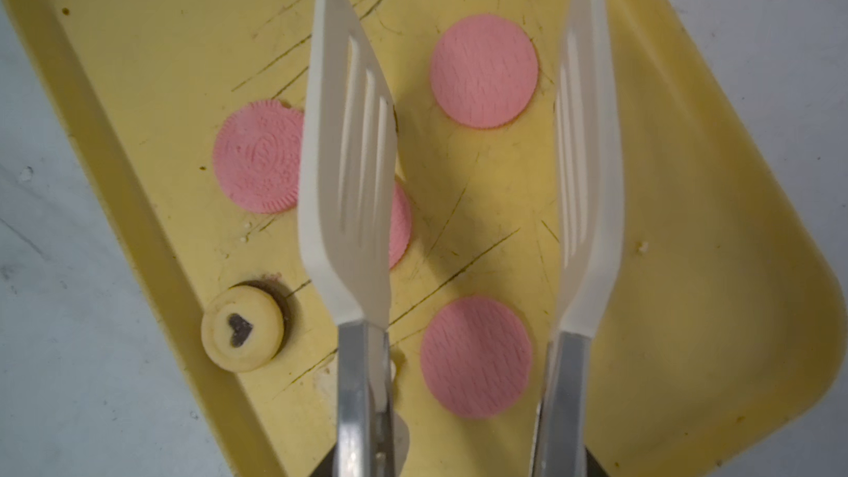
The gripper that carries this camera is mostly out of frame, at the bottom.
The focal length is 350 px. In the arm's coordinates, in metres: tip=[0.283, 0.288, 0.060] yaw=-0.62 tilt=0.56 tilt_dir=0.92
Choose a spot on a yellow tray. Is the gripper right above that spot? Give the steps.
Yellow tray: pixel (165, 33)
Spot straight below the gripper: (458, 407)
Offset right in the image ≈ -0.123 m
Offset up in the image ≈ 0.142 m
Image right, in the arm's axes = (cos(yaw), sin(yaw)) = (cos(-0.62), sin(-0.62)) = (0.814, -0.581)
Image up, in the arm's axes = (-sin(yaw), cos(yaw)) = (0.581, 0.814)
Move = offset right × image right + offset up × image up = -0.123 × (0.814, -0.581) + 0.142 × (0.581, 0.814) = (-0.018, 0.187) m
Goal = tip + move = (0.283, 0.288) + (-0.018, 0.187) = (0.265, 0.475) m
Length of the move = √((-0.018)² + 0.187²) = 0.188 m
Lined up (within 0.02 m)? 0.188 ≥ 0.02, so no
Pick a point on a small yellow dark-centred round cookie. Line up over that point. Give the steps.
Small yellow dark-centred round cookie: pixel (240, 321)
Spot straight below the gripper: (458, 407)
Offset right in the image ≈ -0.082 m
Offset up in the image ≈ 0.030 m
Image right, in the arm's axes = (cos(yaw), sin(yaw)) = (cos(-0.62), sin(-0.62)) = (0.814, -0.581)
Image up, in the arm's axes = (-sin(yaw), cos(yaw)) = (0.581, 0.814)
Move = offset right × image right + offset up × image up = -0.082 × (0.814, -0.581) + 0.030 × (0.581, 0.814) = (-0.049, 0.072) m
Goal = tip + move = (0.283, 0.288) + (-0.049, 0.072) = (0.234, 0.360) m
Length of the move = √((-0.049)² + 0.072²) = 0.087 m
Lined up before moving (within 0.02 m)? 0.087 ≥ 0.02, so no
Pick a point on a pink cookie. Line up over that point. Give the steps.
Pink cookie: pixel (483, 63)
Spot straight below the gripper: (458, 407)
Offset right in the image ≈ 0.010 m
Offset up in the image ≈ 0.126 m
Image right, in the arm's axes = (cos(yaw), sin(yaw)) = (cos(-0.62), sin(-0.62)) = (0.814, -0.581)
Image up, in the arm's axes = (-sin(yaw), cos(yaw)) = (0.581, 0.814)
Move = offset right × image right + offset up × image up = 0.010 × (0.814, -0.581) + 0.126 × (0.581, 0.814) = (0.081, 0.097) m
Goal = tip + move = (0.283, 0.288) + (0.081, 0.097) = (0.364, 0.385) m
Length of the move = √(0.081² + 0.097²) = 0.126 m
Lined up before moving (within 0.02 m)? 0.126 ≥ 0.02, so no
